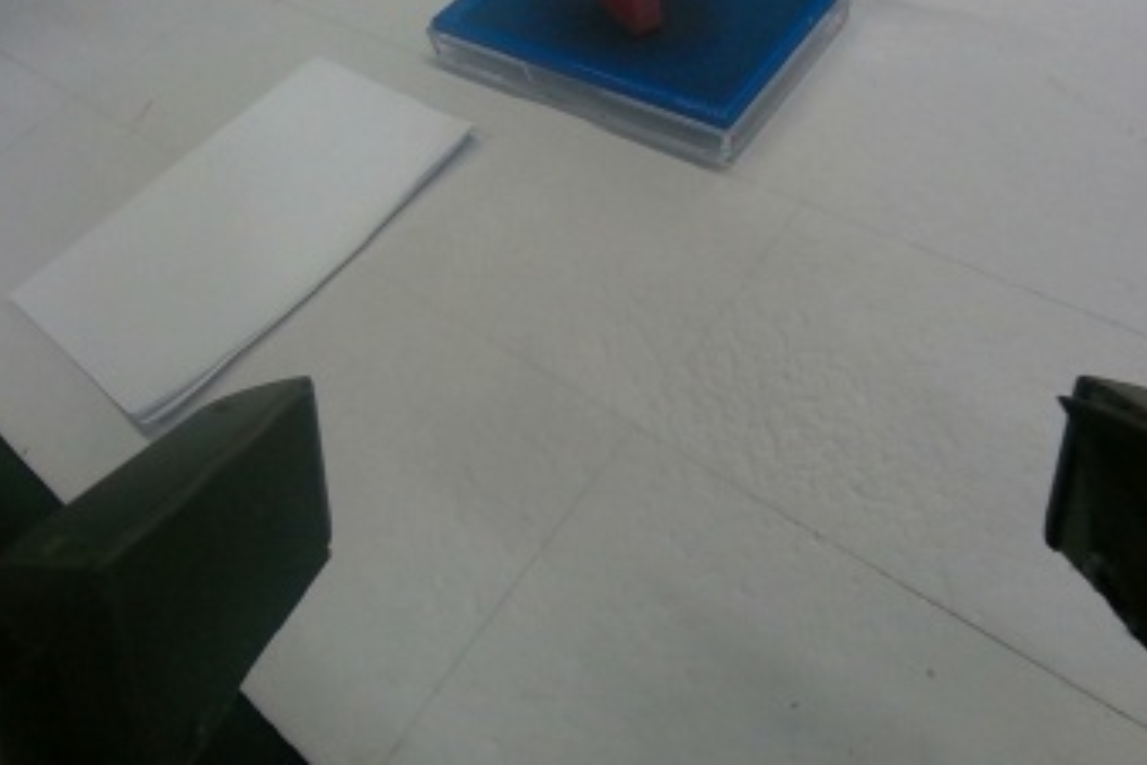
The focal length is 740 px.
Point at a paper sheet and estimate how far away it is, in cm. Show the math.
Location: (167, 289)
Endpoints: (78, 364), (396, 94)
Size in the image = sqrt((396 - 78)^2 + (364 - 94)^2) = 417 px
Physical size ≈ 14.6 cm
Depth = focal length * physical size / size in the image = 740 * 14.6 / 417 = 25.9 cm
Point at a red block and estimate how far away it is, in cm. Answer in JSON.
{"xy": [637, 11], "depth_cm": 25.8}
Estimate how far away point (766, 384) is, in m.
0.199
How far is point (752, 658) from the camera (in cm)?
16.3
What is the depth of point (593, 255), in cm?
23.1
